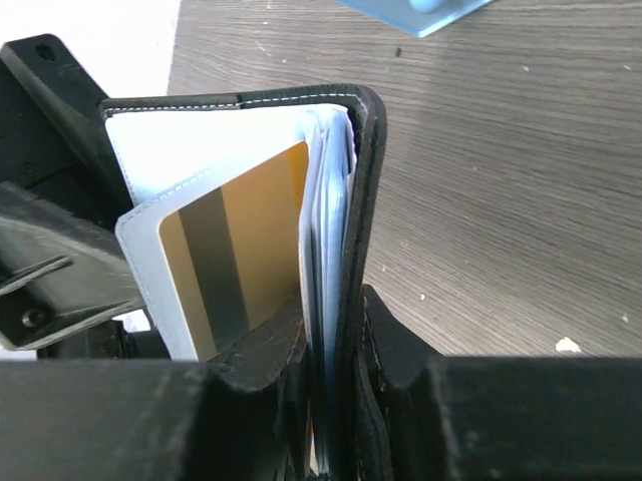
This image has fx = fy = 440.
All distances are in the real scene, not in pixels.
The distance separating point 98,341 and point 209,119 is roughly 379mm.
Compared with point 321,199, point 299,35 is farther from the lens by 253mm.
The estimated distance from point 260,194 to point 299,35 is 285mm.
Relative to the camera, point 4,325 sits at a depth of 161mm.
From where the picture was taken, point 535,168 is about 198mm away.
Between point 321,199 and point 4,325, the distance is 135mm.
Comparing point 260,194 and point 98,341, the more distant object is point 98,341.
Relative to the camera, point 209,119 sits at a depth of 130mm.
